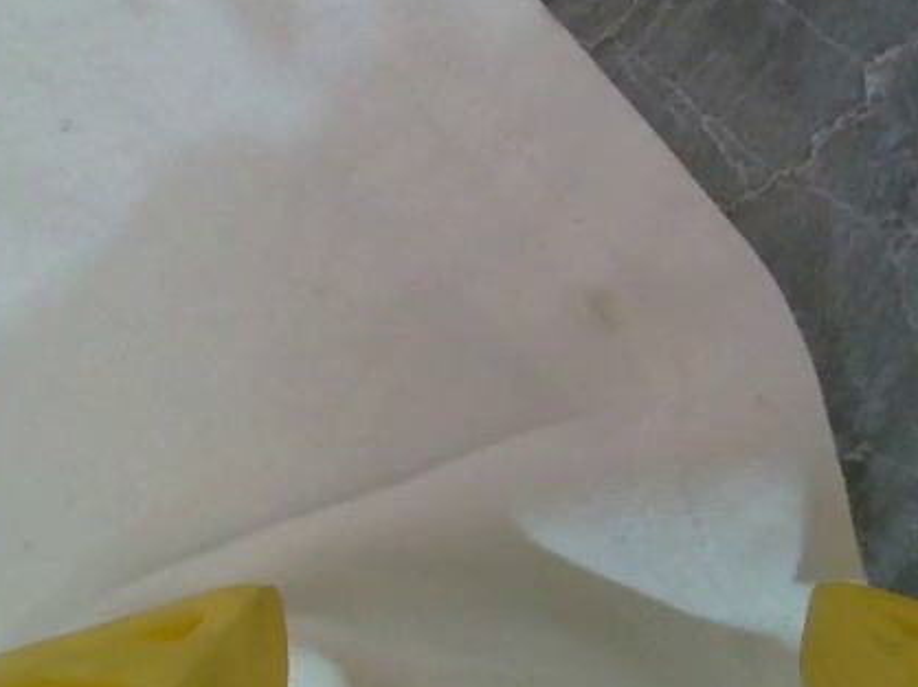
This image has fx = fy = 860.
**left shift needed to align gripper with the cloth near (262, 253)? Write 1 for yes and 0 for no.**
1

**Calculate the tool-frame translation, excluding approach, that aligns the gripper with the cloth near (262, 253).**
left by 0.040 m / up by 0.025 m

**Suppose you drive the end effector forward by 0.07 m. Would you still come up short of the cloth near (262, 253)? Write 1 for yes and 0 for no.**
0

